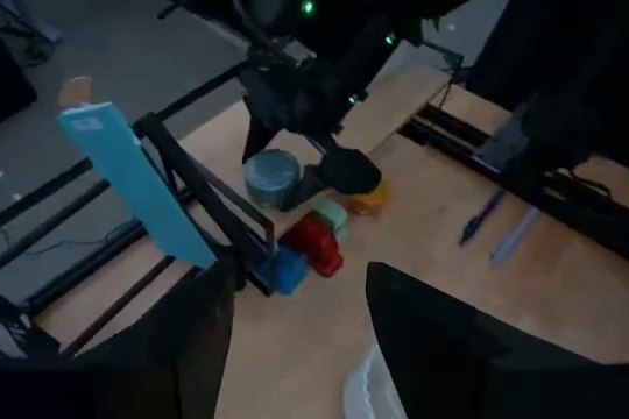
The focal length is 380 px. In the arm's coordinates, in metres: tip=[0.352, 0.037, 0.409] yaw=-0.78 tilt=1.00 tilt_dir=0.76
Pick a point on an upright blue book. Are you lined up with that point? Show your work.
Upright blue book: pixel (132, 175)
Where the gripper would land if it went straight down: below the image
Offset right in the image ~ -0.140 m
Offset up in the image ~ 0.220 m
Image right, in the arm's axes = (cos(yaw), sin(yaw)) = (cos(-0.78), sin(-0.78)) = (0.711, -0.703)
Image up, in the arm's axes = (-sin(yaw), cos(yaw)) = (0.703, 0.711)
Move = offset right * image right + offset up * image up = -0.140 * (0.711, -0.703) + 0.220 * (0.703, 0.711) = (0.055, 0.255) m
Goal = tip + move = (0.352, 0.037) + (0.055, 0.255) = (0.407, 0.292) m
Distance to move = sqrt(0.055**2 + 0.255**2) = 0.261 m
Lined up (within 0.02 m)? 0.261 >= 0.02, so no
